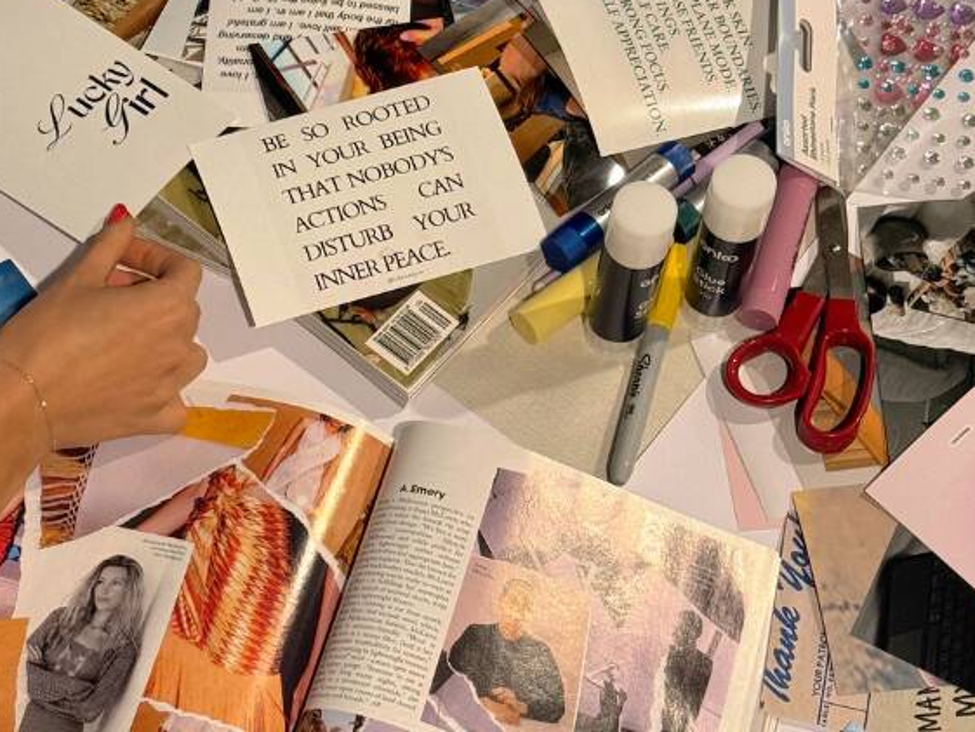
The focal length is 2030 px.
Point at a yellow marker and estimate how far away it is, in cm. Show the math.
Location: (647, 367)
Edge pixels: (614, 484), (682, 246)
Size in the image = √((682 - 614)² + (484 - 246)²) = 248 px
Physical size ≈ 12.0 cm
Distance = focal length · physical size / size in the image = 2030 · 12.0 / 248 = 98.2 cm
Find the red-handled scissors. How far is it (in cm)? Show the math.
Location: (831, 338)
Edge pixels: (803, 442), (835, 192)
Size in the image = √((835 - 803)² + (442 - 192)²) = 252 px
Physical size ≈ 12.3 cm
Distance = focal length · physical size / size in the image = 2030 · 12.3 / 252 = 99.1 cm
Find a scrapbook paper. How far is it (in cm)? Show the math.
Location: (367, 195)
Edge pixels: (221, 226), (520, 167)
Size in the image = √((520 - 221)² + (226 - 167)²) = 305 px
Physical size ≈ 15.5 cm
Distance = focal length · physical size / size in the image = 2030 · 15.5 / 305 = 103.2 cm
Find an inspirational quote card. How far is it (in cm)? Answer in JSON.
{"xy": [51, 106], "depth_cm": 106.3}
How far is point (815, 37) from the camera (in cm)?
106.4
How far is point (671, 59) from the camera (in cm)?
106.4
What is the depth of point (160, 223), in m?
1.031
